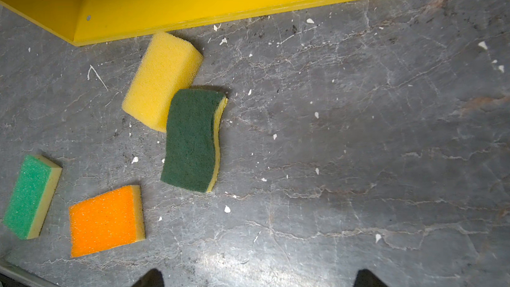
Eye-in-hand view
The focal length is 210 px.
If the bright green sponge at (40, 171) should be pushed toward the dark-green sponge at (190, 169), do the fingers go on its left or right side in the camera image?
Left
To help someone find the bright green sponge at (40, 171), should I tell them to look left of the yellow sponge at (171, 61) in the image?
Yes
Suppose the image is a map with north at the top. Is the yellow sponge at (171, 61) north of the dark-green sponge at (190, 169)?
Yes
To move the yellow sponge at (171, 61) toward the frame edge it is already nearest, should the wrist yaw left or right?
Right
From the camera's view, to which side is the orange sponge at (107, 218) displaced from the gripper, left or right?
Left
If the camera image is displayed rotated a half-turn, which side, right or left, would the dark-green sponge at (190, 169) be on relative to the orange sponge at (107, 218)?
Left
